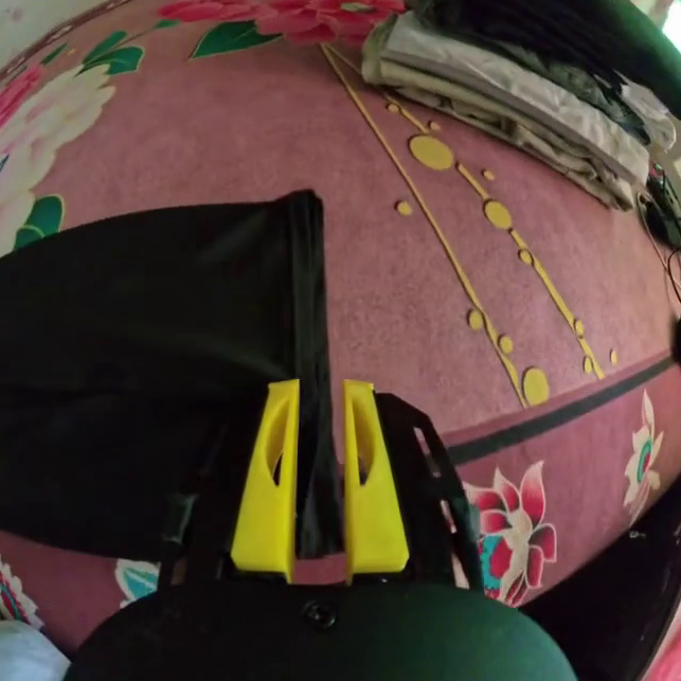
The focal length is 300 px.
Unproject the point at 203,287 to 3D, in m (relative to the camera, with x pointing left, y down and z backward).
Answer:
(0.111, -0.046, -0.227)

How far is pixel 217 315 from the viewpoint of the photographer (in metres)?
0.22

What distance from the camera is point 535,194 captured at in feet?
1.05

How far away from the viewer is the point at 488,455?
23.9cm

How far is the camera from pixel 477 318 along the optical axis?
26.7 centimetres

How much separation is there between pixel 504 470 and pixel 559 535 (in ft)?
0.43

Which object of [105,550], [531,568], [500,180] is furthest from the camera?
[500,180]

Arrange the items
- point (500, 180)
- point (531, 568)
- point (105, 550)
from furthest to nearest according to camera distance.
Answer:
point (500, 180), point (531, 568), point (105, 550)

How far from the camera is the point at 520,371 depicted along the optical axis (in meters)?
0.26

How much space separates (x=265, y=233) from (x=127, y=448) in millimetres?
213

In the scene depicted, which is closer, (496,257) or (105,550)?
(105,550)

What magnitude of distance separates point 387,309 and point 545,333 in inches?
7.01

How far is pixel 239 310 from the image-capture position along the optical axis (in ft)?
0.74

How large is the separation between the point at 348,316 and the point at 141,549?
0.901ft

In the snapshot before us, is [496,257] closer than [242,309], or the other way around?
[242,309]

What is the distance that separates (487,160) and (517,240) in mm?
120

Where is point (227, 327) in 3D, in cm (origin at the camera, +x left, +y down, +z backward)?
(8.8, -1.2, -22.1)

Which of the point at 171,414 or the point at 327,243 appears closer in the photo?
the point at 171,414

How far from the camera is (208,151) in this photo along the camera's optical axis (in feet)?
0.92

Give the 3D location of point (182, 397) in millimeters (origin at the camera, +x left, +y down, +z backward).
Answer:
(123, 42, -207)

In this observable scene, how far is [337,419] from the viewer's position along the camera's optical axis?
22.1cm

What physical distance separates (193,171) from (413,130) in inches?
10.27

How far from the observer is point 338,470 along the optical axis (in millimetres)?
207
